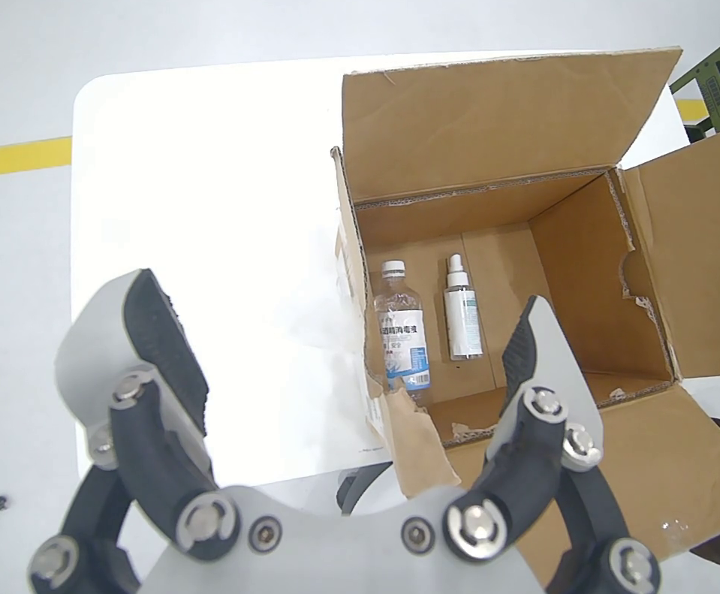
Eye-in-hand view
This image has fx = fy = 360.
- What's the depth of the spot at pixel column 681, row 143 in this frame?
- 0.603 m
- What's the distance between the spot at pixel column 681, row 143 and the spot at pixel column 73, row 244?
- 0.981 m
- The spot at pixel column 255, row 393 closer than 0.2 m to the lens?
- no
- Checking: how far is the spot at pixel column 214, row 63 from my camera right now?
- 1.176 m
